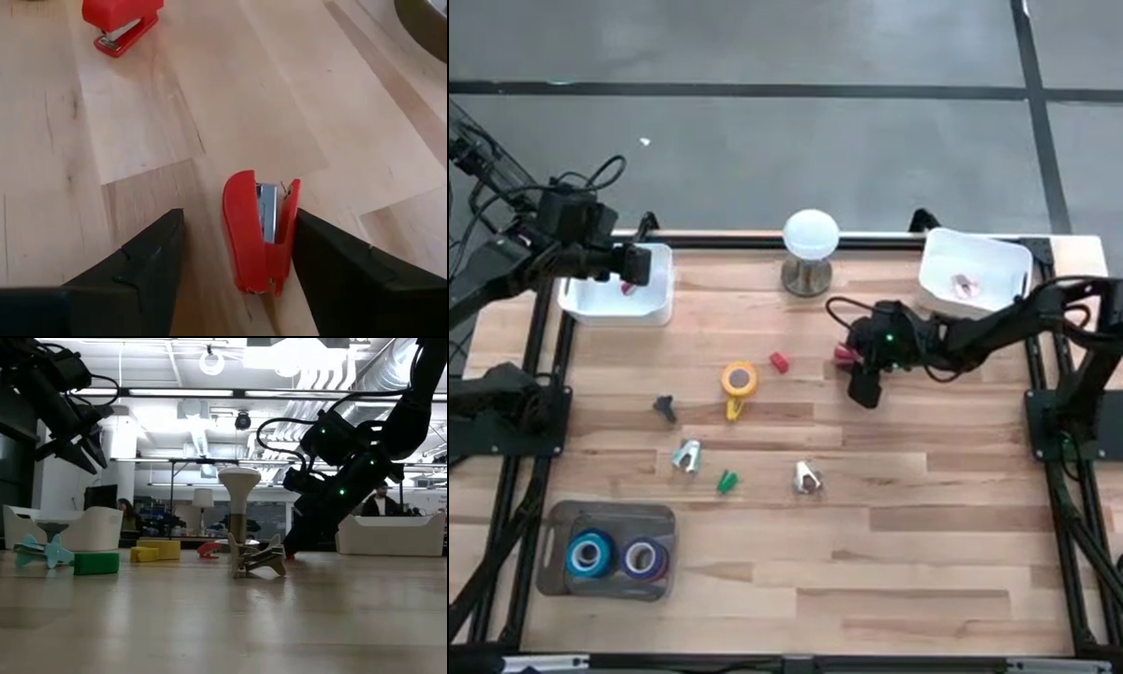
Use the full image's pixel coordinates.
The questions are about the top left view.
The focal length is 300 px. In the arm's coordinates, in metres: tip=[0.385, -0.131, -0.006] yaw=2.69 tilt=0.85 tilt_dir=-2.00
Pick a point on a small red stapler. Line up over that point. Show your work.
Small red stapler: pixel (260, 228)
Spot straight below the gripper: (240, 218)
Gap right in the picture ~ 0.005 m
Gap up in the picture ~ -0.008 m
Picture right, in the arm's axes = (cos(yaw), sin(yaw)) = (cos(2.69), sin(2.69)) = (-0.900, 0.436)
Picture up, in the arm's axes = (-sin(yaw), cos(yaw)) = (-0.436, -0.900)
Move = gap right * picture right + gap up * picture up = 0.005 * (-0.900, 0.436) + (-0.008) * (-0.436, -0.900) = (-0.001, 0.009) m
Goal = tip + move = (0.385, -0.131) + (-0.001, 0.009) = (0.384, -0.122) m
Length of the move = sqrt((-0.001)**2 + 0.009**2) = 0.009 m
Lined up to begin with (within 0.02 m)? 0.009 < 0.02, so yes
